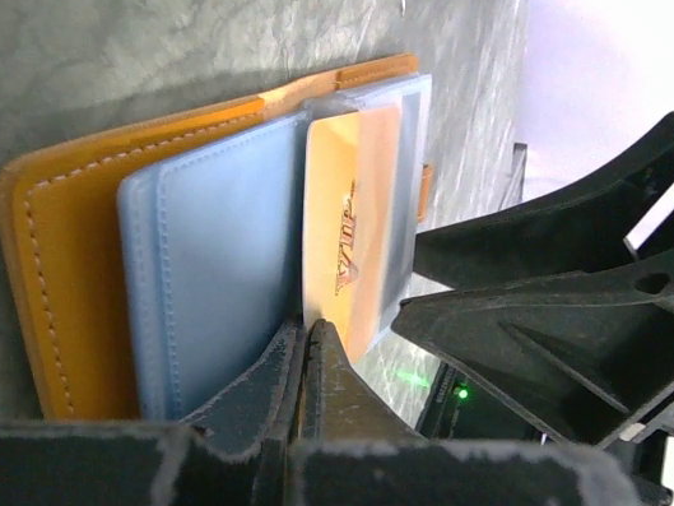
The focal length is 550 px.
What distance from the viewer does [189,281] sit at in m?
0.097

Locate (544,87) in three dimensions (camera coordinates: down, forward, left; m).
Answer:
(-0.157, 0.523, -0.197)

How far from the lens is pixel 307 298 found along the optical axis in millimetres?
138

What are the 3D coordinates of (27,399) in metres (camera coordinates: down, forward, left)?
(0.023, 0.085, 0.048)

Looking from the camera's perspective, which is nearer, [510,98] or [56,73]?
[56,73]

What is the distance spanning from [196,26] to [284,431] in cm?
7.4

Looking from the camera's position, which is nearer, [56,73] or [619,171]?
[56,73]

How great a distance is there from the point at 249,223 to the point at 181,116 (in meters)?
0.025

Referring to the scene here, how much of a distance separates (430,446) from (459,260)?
0.646ft

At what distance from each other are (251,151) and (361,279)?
0.070m

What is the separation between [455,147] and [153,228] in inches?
9.51

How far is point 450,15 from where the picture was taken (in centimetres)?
24.2

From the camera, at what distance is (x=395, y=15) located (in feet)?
0.610

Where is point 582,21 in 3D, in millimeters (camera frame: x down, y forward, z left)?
(-196, 465, -208)

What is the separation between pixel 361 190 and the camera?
0.503 ft

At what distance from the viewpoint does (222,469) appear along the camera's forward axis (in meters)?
0.041

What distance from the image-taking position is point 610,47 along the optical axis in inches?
18.60

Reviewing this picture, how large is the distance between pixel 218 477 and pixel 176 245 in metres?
0.056

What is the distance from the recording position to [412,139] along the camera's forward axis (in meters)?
0.178

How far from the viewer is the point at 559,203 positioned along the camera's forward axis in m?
0.212

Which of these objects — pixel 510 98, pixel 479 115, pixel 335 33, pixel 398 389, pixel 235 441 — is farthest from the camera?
pixel 510 98

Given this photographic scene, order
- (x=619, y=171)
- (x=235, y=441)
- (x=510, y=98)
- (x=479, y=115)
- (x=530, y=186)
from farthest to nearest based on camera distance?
(x=530, y=186)
(x=510, y=98)
(x=479, y=115)
(x=619, y=171)
(x=235, y=441)
